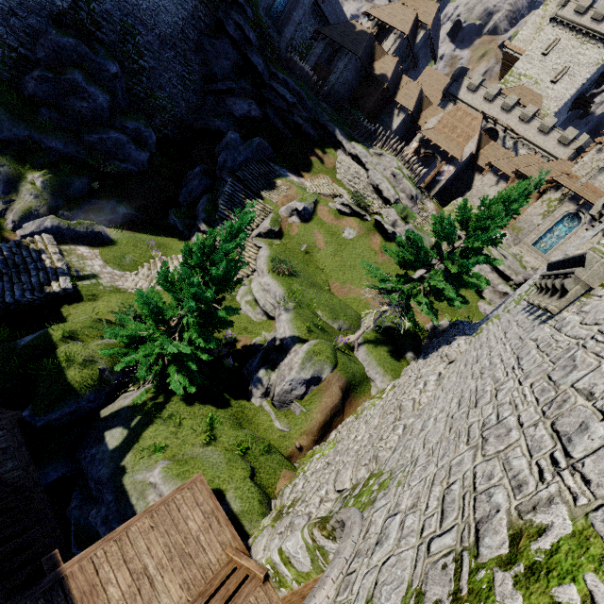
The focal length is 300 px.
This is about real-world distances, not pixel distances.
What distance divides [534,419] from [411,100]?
42.7 metres

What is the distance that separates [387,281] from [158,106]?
25.9 m

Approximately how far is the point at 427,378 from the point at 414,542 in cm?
802

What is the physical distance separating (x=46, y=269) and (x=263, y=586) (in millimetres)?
15946

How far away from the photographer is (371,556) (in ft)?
12.6

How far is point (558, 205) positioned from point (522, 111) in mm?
26629

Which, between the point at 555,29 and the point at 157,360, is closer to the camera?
the point at 157,360

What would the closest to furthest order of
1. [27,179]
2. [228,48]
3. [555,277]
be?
[555,277] < [27,179] < [228,48]

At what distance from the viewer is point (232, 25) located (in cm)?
2475

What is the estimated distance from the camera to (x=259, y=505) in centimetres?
909

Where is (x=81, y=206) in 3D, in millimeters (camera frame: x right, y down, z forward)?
(-14867, -6463, 20375)

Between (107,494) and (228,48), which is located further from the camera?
(228,48)

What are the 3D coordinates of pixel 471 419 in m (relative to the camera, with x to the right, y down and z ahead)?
(2.93, 2.03, 5.22)

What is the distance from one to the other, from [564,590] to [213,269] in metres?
9.24

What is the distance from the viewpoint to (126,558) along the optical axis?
6.14m

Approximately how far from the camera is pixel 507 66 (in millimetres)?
49781

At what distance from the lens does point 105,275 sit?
52.8 feet

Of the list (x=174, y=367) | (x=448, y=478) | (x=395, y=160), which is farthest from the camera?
(x=395, y=160)

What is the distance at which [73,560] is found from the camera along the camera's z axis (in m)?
5.66

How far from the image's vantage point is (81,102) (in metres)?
19.8

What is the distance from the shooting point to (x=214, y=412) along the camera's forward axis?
1145 cm

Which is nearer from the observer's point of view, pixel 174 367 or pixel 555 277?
pixel 555 277

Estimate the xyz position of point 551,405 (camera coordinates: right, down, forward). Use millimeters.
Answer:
(2985, 1236, 3611)
